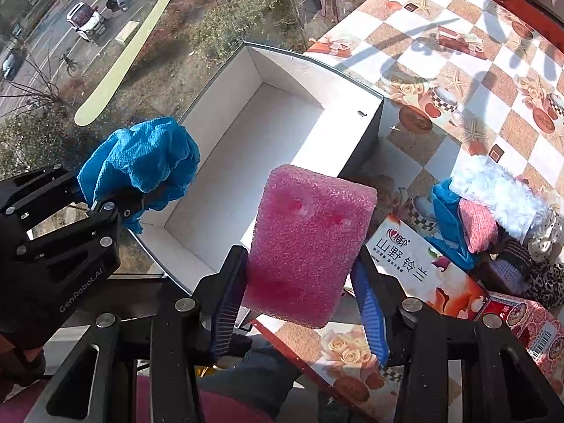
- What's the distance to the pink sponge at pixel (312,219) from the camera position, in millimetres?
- about 107 mm
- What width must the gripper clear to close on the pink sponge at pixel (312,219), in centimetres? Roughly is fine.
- about 4 cm
